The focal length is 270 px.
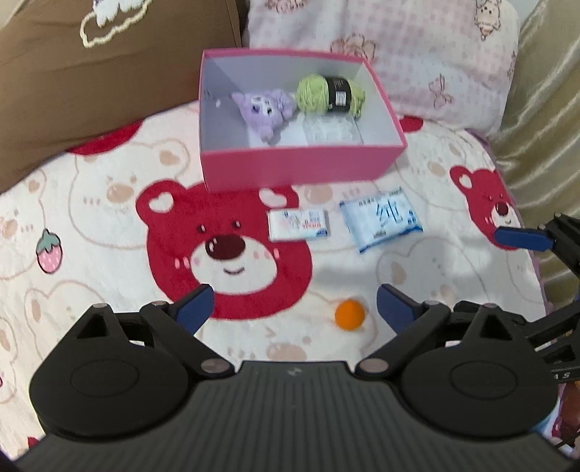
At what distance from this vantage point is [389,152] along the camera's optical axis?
0.36m

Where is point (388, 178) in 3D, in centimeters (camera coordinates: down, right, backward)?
(-8.0, 16.9, -45.6)

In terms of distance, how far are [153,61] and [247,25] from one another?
0.604ft

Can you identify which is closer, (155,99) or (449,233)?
(155,99)

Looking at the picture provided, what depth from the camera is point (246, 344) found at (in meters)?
0.31

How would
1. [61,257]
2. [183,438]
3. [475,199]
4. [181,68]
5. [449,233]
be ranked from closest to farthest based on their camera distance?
[183,438], [61,257], [181,68], [449,233], [475,199]

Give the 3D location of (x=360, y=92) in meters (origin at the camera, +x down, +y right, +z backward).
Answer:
(-0.236, 0.123, -0.436)

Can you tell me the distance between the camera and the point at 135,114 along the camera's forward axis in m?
0.39

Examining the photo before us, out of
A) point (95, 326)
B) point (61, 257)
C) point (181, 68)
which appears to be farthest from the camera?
point (181, 68)

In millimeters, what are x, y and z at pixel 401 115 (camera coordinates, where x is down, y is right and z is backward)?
(-237, 239, -527)

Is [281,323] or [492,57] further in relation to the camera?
[492,57]

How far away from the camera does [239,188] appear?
0.40 m

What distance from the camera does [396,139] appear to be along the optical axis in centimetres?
37.9

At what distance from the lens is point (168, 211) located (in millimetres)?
366

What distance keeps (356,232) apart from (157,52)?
0.43 m

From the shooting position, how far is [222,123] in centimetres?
43.2

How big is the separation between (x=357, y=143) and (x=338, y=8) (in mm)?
254

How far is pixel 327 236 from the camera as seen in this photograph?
0.40 metres

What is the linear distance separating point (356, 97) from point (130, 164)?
0.40 meters

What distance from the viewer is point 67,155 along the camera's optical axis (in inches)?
14.21

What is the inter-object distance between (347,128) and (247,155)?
0.22 m

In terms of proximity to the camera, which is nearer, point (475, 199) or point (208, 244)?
point (208, 244)

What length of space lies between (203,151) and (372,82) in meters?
0.32
